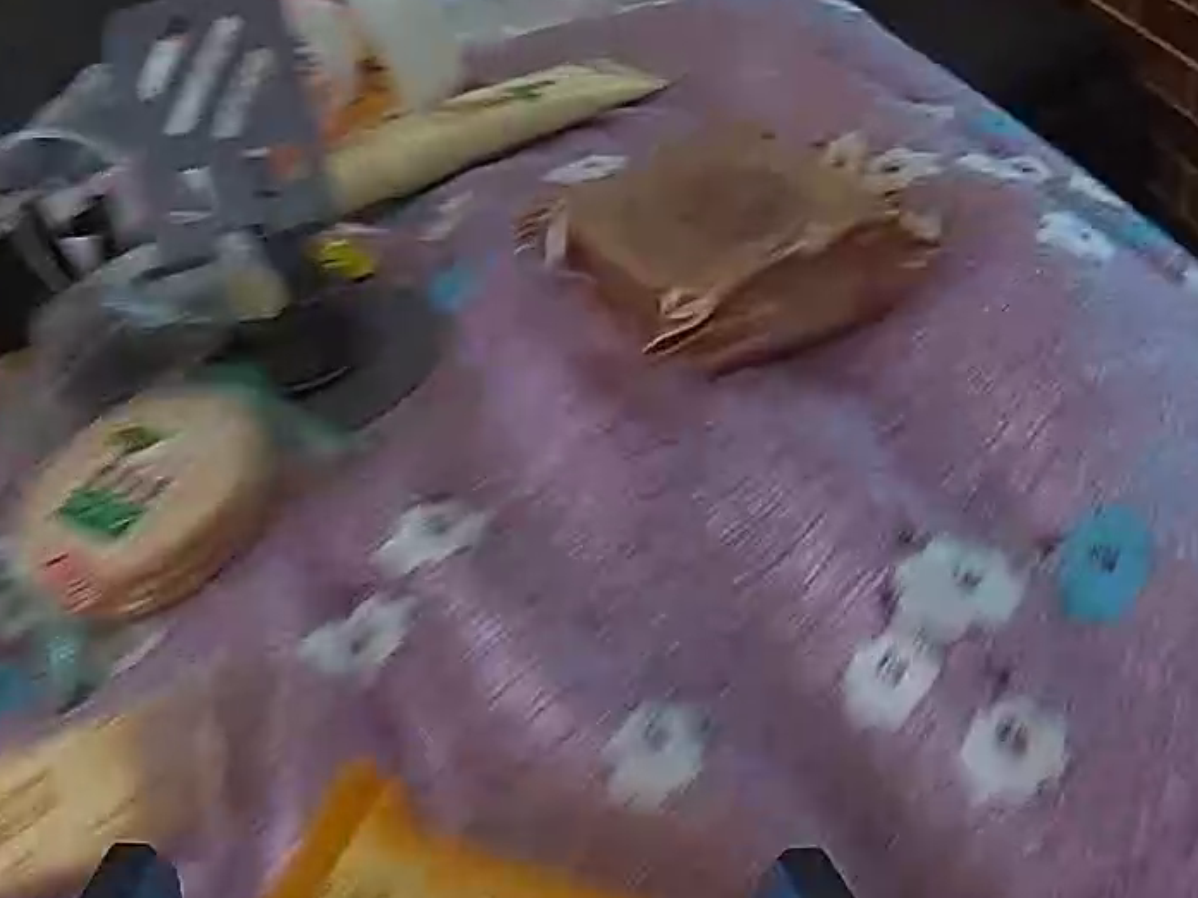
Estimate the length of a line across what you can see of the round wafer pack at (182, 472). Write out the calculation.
Real size ~ 8.5 cm
Endpoints: (37, 595), (272, 397)
Size in pixels = sqrt((272 - 37)**2 + (595 - 397)**2) = 307 px
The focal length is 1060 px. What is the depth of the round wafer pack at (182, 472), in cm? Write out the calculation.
Depth = focal length * real size / size in pixels = 1060 * 8.5 / 307 = 29.3 cm
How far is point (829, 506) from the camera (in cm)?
21.3
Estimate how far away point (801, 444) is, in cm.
22.8
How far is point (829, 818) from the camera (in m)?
0.17
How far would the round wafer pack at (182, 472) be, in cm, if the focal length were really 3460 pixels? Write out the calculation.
Depth = focal length * real size / size in pixels = 3460 * 8.5 / 307 = 95.8 cm
